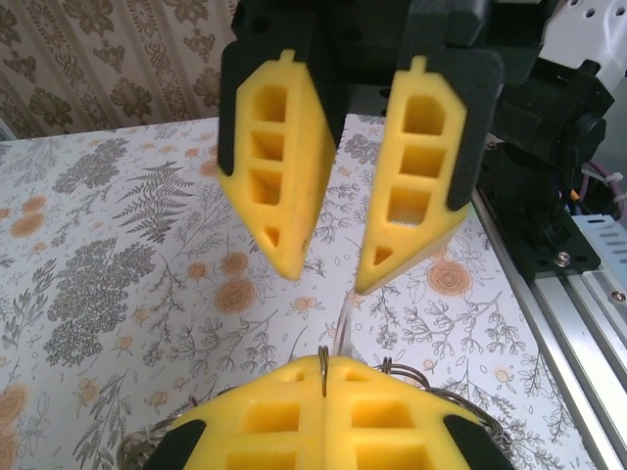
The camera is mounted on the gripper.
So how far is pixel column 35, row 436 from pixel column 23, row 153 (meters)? approximately 0.476 m
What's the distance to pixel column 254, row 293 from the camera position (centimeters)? approximately 36.6 cm
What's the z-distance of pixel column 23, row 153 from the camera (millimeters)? approximately 589 mm
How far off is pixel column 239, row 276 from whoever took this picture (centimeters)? approximately 38.2 cm
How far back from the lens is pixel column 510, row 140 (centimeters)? approximately 33.4 cm
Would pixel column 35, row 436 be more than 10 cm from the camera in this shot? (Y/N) Y
